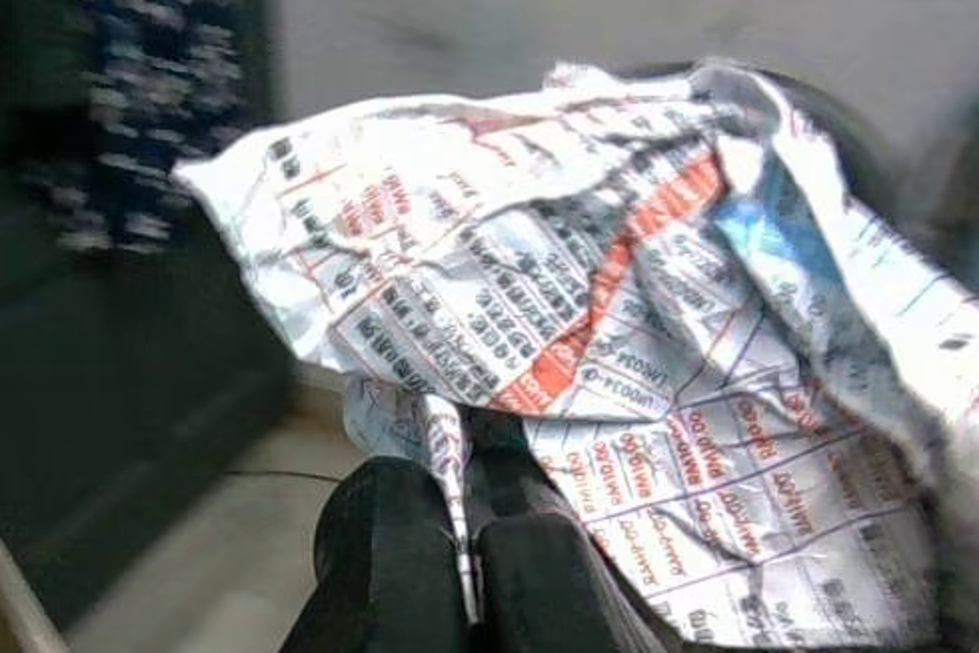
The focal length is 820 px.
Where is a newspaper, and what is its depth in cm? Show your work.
Position in the image: (640, 268)
Endpoints: (292, 123), (949, 480)
Span in pixels = √((949 - 292)² + (480 - 123)²) = 748 px
Real span ≈ 8.9 cm
Depth = focal length · real span / span in pixels = 820 · 8.9 / 748 = 9.8 cm
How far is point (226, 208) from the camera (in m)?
0.110
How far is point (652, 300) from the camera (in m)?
0.104
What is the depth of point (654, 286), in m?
0.103
